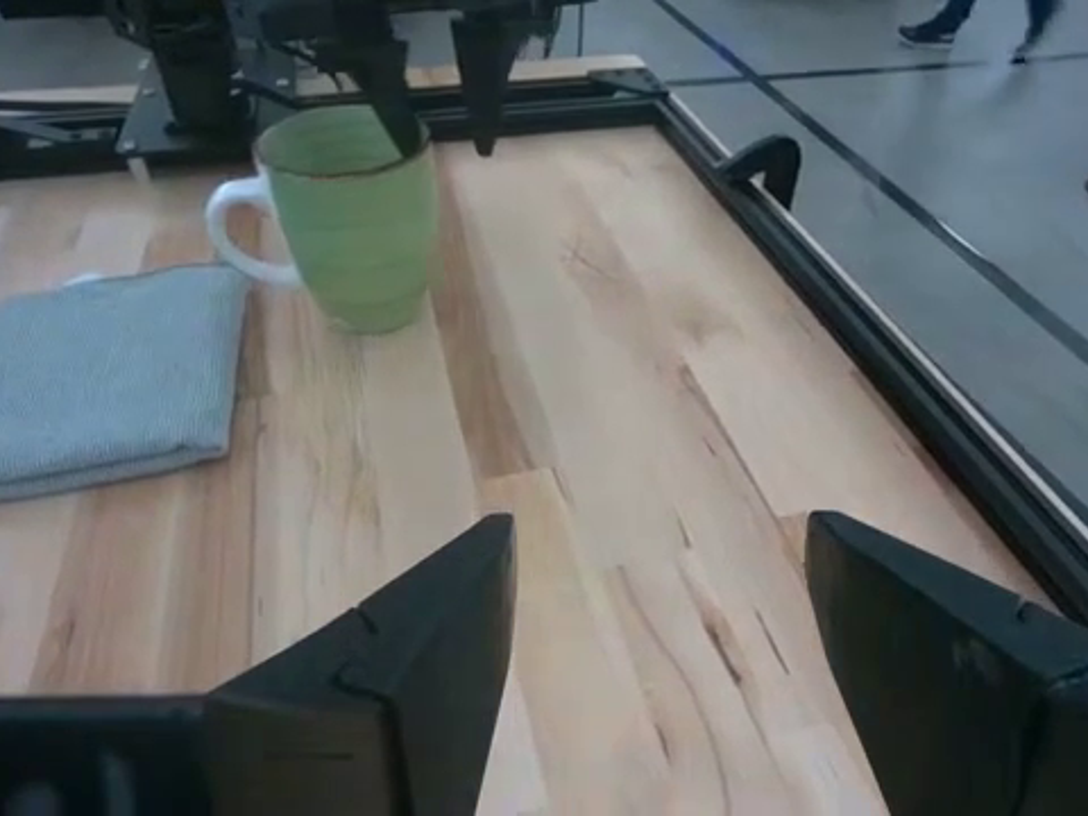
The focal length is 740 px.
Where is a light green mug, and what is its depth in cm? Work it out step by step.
Pixel: (345, 191)
Endpoints: (256, 158), (432, 257)
Apparent span = sqrt((432 - 256)^2 + (257 - 158)^2) = 202 px
Physical span ≈ 9.9 cm
Distance = focal length * physical span / apparent span = 740 * 9.9 / 202 = 36.3 cm
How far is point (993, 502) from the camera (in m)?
0.34
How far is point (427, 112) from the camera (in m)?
0.62
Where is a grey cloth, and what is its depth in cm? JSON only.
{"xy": [73, 395], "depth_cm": 35.4}
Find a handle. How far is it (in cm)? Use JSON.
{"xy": [243, 191], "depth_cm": 37.2}
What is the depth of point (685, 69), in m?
3.28
